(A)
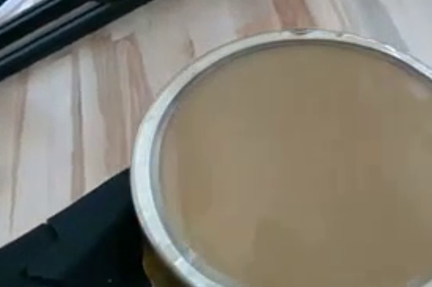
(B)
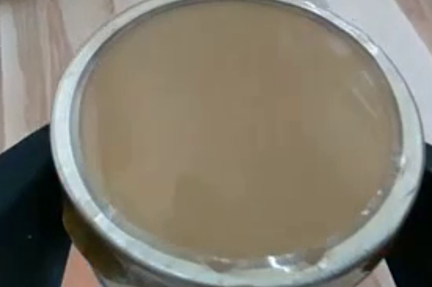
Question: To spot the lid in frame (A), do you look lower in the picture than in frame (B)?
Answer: Yes

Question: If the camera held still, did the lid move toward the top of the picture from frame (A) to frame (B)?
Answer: Yes

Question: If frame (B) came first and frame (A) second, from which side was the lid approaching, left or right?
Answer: Left

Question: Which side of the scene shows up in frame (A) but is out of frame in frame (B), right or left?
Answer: Left

